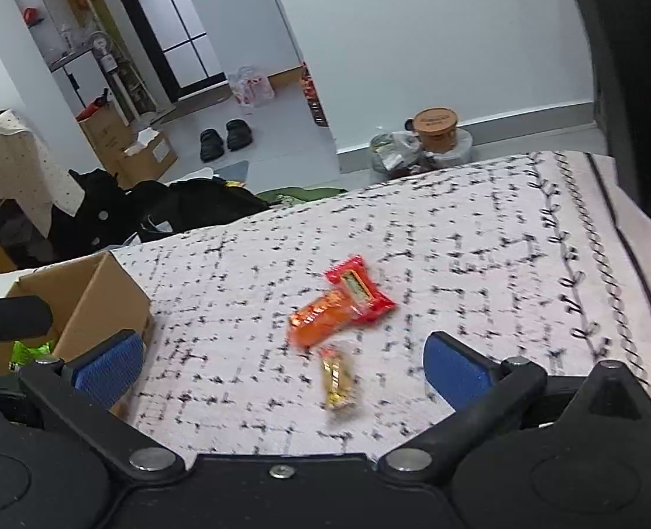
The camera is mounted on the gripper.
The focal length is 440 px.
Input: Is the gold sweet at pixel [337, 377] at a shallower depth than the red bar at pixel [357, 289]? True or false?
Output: True
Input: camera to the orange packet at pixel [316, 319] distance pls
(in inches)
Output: 13.1
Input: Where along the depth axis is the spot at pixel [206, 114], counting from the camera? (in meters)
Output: 2.637
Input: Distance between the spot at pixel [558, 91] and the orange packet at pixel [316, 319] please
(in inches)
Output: 51.9
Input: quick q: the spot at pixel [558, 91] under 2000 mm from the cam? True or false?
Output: True
